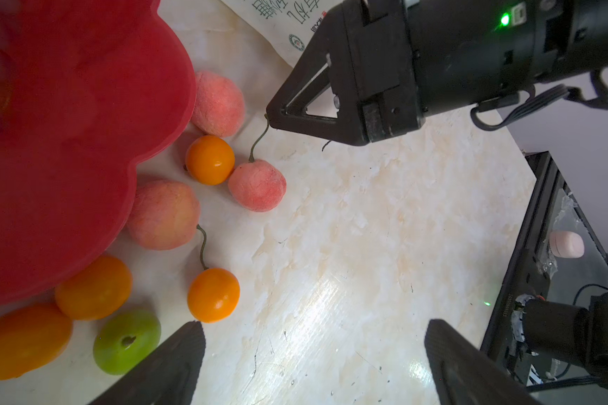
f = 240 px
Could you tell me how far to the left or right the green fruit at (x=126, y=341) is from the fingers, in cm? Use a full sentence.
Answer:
The TCP must translate sideways to align with the green fruit at (x=126, y=341), by 9.7 centimeters to the left.
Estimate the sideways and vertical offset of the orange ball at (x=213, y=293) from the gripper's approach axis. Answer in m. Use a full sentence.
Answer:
The in-plane displacement from the gripper axis to the orange ball at (x=213, y=293) amounts to 0.062 meters to the left and 0.029 meters down.
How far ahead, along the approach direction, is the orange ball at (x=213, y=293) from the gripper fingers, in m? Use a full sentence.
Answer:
The forward offset of the orange ball at (x=213, y=293) from the gripper's fingertips along the approach axis is 0.049 meters.
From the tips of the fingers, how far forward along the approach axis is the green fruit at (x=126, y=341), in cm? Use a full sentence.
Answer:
Looking down the gripper's axis, the fingertips are behind the green fruit at (x=126, y=341) by 2.0 centimeters.
